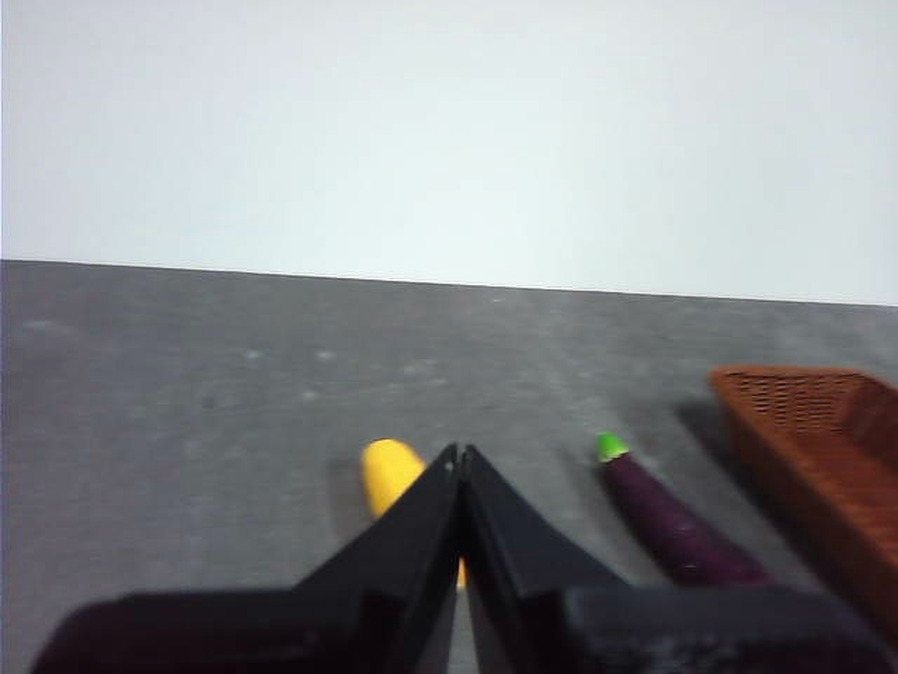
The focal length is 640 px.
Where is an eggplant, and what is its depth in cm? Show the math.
Position in the image: (672, 518)
Edges: (646, 550), (686, 504)
Size in the image = sqrt((686 - 646)^2 + (550 - 504)^2) = 61 px
Actual size ≈ 4.2 cm
Depth = focal length * actual size / size in the image = 640 * 4.2 / 61 = 44.1 cm
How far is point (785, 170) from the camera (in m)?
0.834
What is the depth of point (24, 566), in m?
0.337
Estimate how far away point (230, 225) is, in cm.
69.2
